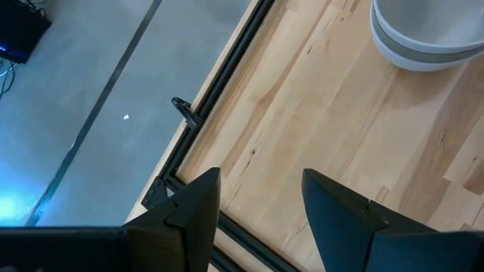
Moving straight along its axis, the tool tip reaches the level of the white bowl at (435, 26) after 264 mm.
To line up with the white bowl at (435, 26), the gripper must shift right.
For the arm to point straight at the white bowl at (435, 26), its up/down shift in the gripper's own frame is 85 mm up.
